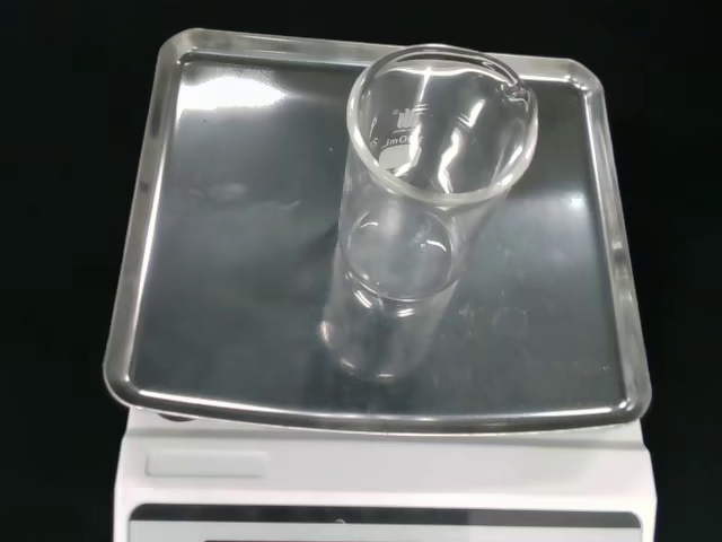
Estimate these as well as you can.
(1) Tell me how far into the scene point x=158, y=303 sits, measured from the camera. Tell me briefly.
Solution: 23.7 centimeters.
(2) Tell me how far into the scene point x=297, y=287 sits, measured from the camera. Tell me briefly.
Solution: 24.7 centimeters.
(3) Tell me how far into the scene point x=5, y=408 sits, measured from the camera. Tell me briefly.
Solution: 28.8 centimeters.
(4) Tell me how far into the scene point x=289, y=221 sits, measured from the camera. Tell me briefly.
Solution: 25.6 centimeters.
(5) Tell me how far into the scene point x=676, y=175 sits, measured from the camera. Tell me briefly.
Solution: 36.9 centimeters.
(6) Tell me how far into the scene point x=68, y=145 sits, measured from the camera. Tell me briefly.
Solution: 34.3 centimeters.
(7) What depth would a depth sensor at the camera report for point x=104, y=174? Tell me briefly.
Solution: It's about 33.9 centimeters away.
